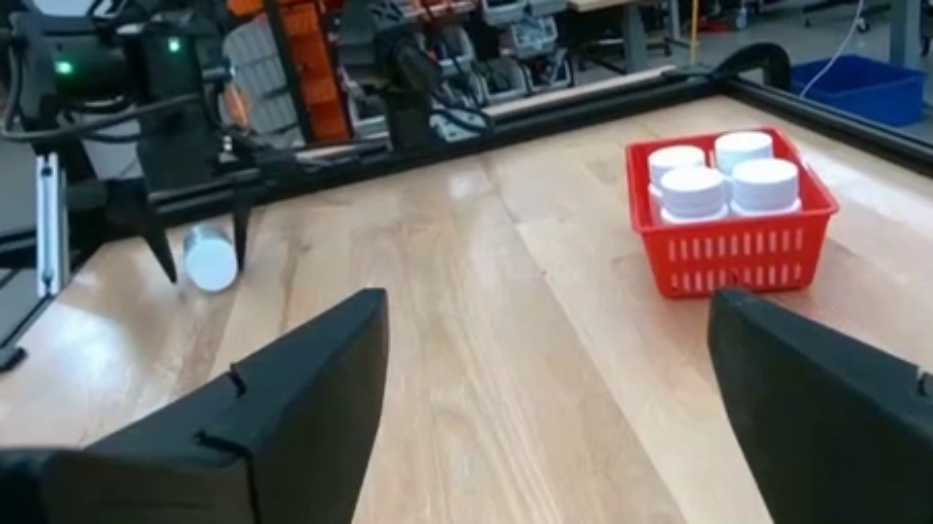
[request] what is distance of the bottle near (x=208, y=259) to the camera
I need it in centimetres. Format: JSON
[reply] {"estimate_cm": 55.5}
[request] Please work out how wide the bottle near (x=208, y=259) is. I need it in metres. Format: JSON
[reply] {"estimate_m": 0.044}
